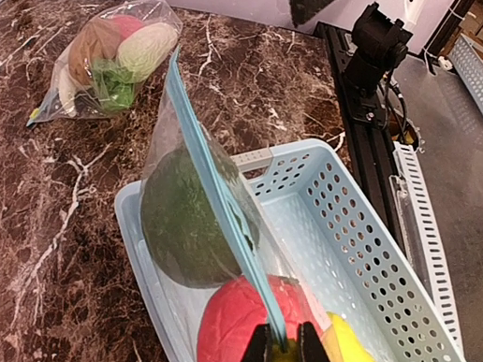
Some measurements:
Projected onto the approach axis, the distance from the fingertips to the green fruit at (187,216) comes to five centimetres.
The gap between the jaw tips and the apple at (234,333) is about four centimetres.
Measured from the fingertips in the gripper frame, the zipper at (215,202) lies two centimetres left, three centimetres up and three centimetres forward.
From the hand's current position, the green fruit at (187,216) is to the left.
